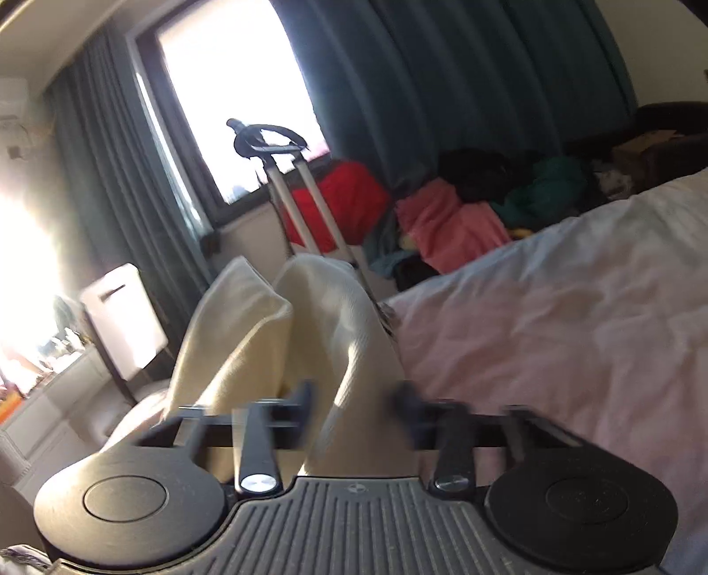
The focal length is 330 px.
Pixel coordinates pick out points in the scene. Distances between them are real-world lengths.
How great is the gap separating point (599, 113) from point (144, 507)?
1925 millimetres

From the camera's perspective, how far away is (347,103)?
118.3cm

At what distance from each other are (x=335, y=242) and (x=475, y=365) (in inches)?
36.74

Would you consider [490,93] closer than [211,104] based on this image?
Yes

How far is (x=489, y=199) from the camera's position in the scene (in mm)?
990

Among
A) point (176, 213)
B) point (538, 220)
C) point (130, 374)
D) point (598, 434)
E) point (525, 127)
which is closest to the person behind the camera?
point (598, 434)

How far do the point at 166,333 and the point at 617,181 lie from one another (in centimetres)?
181.9

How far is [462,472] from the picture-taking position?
64 millimetres

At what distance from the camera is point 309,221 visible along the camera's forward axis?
1.097 meters

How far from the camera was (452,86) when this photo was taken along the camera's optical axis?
113.4 centimetres

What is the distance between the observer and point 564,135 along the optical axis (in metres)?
1.157

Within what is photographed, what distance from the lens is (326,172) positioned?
1.062 m

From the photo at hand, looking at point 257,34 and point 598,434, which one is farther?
point 257,34

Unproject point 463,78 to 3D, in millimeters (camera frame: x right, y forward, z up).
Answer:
(461, 1106, 991)

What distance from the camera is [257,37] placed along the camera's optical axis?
117.7 centimetres

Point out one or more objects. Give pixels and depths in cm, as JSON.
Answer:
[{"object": "suitcase handle", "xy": [294, 208], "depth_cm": 88.2}]

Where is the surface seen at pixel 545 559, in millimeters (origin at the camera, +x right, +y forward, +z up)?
(31, 35, -41)

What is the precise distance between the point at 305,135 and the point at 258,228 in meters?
0.500
